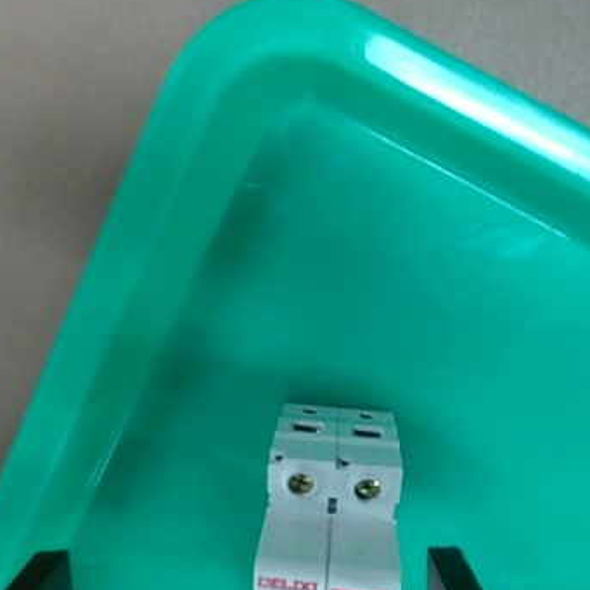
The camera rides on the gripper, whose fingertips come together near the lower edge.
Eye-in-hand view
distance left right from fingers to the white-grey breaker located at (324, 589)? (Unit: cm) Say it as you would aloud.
two centimetres to the right
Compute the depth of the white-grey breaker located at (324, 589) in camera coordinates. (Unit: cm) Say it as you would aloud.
sixteen centimetres
